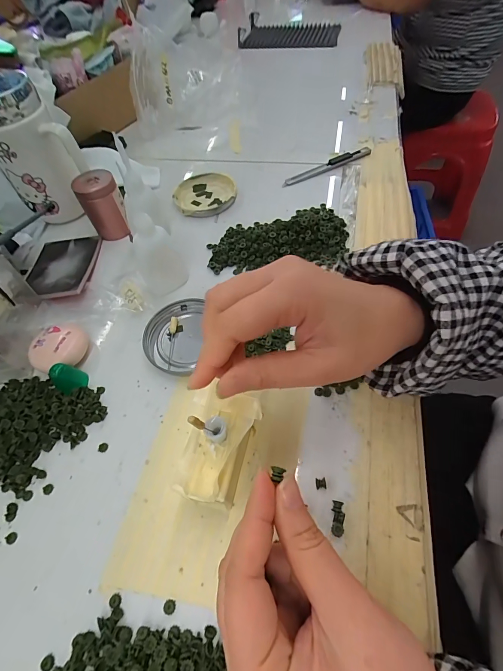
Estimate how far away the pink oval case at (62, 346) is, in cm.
29.4
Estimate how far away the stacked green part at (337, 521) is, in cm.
21.4
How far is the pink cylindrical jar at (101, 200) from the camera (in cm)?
37.5
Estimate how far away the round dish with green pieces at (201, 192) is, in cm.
42.1
